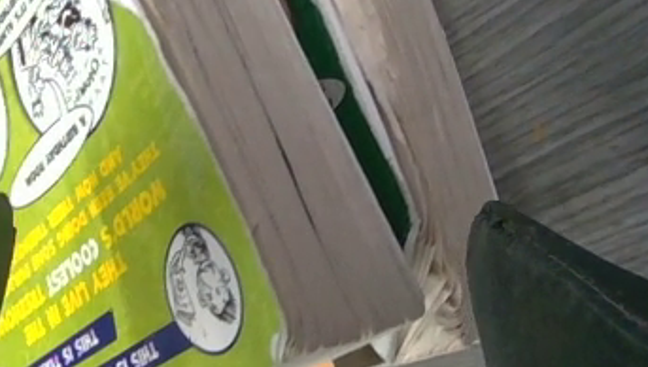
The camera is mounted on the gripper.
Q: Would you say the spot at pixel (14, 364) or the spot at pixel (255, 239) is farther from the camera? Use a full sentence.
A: Between the spot at pixel (14, 364) and the spot at pixel (255, 239), the one lying at greater depth is the spot at pixel (14, 364).
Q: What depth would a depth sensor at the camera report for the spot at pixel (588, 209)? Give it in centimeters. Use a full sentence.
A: The distance from the camera to the spot at pixel (588, 209) is 17.7 centimetres.
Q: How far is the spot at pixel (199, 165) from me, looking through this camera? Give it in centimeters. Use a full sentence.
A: By my estimate, the spot at pixel (199, 165) is 13.9 centimetres from the camera.
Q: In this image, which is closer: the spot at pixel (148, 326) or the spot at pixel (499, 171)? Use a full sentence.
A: Looking at the spot at pixel (148, 326) and the spot at pixel (499, 171), the camera sits closer to the spot at pixel (148, 326).
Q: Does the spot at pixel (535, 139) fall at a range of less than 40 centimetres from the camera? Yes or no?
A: yes
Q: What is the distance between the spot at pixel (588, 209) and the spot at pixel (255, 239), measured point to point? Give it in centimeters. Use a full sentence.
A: Taking depth into account, the spot at pixel (588, 209) and the spot at pixel (255, 239) are 7.9 centimetres apart.
